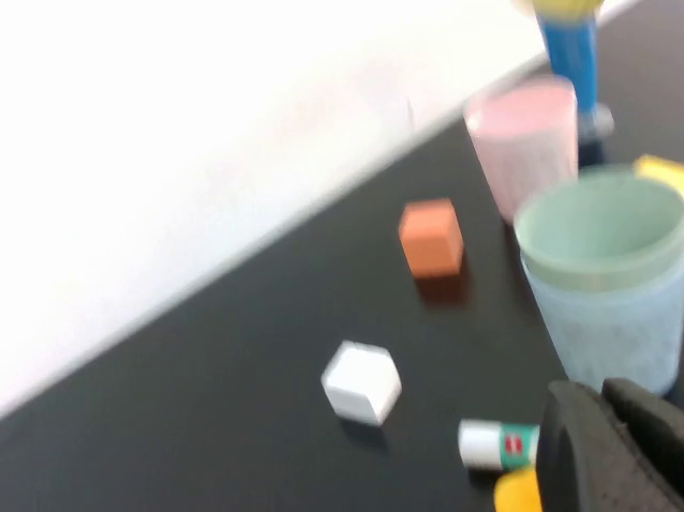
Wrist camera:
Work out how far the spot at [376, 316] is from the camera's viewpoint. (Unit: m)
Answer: Somewhere near 0.489 meters.
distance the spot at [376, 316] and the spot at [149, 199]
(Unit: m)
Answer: They're about 0.228 meters apart.
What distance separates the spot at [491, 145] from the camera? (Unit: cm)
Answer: Estimated at 46.5 centimeters.
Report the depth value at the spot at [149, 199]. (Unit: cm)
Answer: Looks like 56.7 centimeters.
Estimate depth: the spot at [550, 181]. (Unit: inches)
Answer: Around 18.8 inches.
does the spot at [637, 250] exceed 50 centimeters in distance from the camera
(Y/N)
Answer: N
